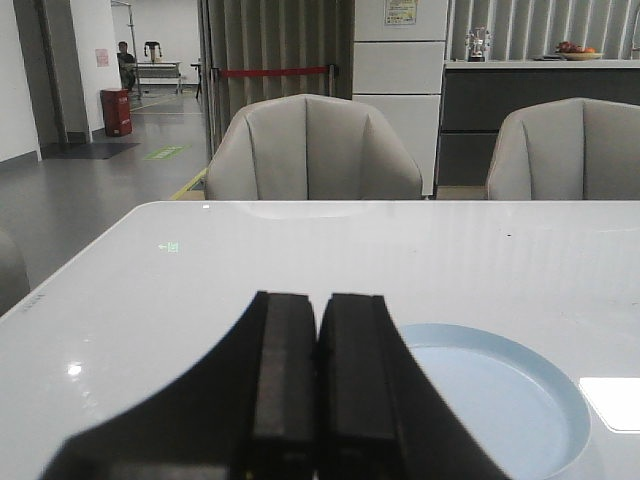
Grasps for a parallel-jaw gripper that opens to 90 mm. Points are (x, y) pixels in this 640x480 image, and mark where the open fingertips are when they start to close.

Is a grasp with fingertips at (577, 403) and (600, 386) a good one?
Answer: No

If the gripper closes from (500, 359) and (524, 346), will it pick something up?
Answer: Yes

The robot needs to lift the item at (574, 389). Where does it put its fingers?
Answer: [[513, 370], [544, 352]]

